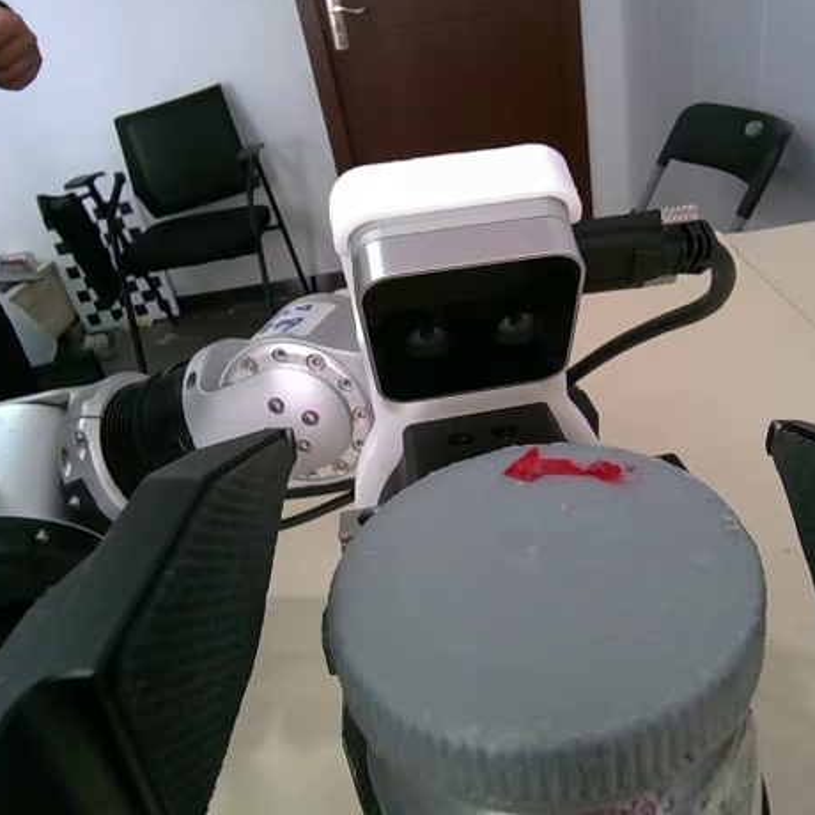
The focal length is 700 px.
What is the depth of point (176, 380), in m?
0.240
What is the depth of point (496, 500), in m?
0.087
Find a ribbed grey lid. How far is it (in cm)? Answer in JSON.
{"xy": [548, 638], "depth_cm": 6.8}
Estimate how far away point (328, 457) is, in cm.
24.3
